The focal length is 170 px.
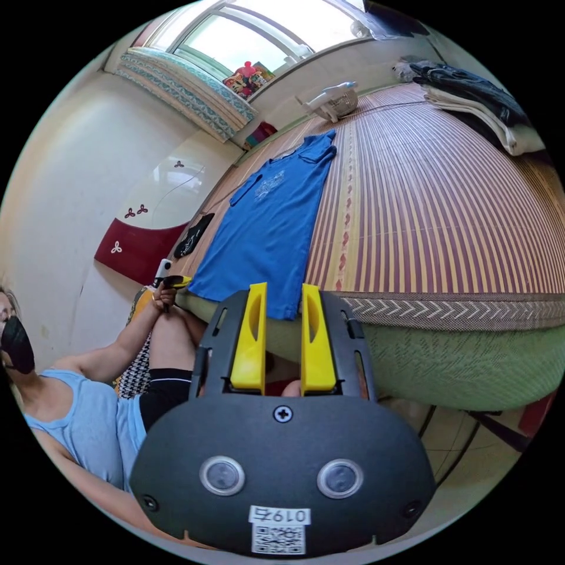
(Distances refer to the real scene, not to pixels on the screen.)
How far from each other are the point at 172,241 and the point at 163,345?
1.135 meters

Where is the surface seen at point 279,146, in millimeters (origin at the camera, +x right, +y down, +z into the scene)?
(-11, -1063, 998)

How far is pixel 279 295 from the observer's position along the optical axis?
0.323 metres

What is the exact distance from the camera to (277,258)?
0.388 meters

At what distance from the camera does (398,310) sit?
0.565ft

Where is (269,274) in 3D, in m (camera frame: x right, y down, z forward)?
(-0.028, -0.027, 0.382)

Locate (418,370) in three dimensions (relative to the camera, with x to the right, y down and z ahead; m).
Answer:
(0.176, 0.108, 0.152)

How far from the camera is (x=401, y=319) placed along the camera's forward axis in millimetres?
165

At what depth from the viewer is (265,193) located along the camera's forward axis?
624 millimetres

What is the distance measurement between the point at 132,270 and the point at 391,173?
1.832 metres

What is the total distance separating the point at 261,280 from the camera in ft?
1.296

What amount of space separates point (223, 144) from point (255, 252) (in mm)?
2412

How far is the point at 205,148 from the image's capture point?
5.215 ft

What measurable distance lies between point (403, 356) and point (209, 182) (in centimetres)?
221.7

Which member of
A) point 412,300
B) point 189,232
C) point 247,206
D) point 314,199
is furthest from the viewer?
point 189,232

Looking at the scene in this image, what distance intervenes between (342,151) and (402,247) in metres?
0.442

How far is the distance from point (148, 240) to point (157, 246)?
0.117 metres

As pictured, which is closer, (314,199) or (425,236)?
(425,236)

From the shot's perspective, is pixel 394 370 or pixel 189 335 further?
pixel 189 335

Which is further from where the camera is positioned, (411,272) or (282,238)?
(282,238)

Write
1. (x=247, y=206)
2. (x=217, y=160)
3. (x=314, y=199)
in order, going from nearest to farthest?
1. (x=314, y=199)
2. (x=247, y=206)
3. (x=217, y=160)

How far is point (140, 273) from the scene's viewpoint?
120.0cm

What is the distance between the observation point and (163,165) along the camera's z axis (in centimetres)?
127.4
